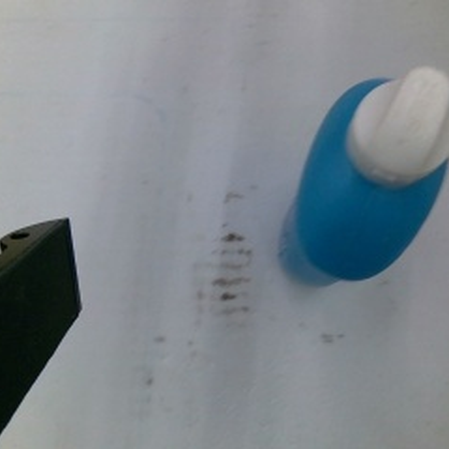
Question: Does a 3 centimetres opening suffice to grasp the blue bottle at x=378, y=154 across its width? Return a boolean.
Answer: false

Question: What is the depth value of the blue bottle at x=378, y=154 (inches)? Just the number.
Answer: 5.1

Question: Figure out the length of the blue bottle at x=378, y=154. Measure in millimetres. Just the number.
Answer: 84

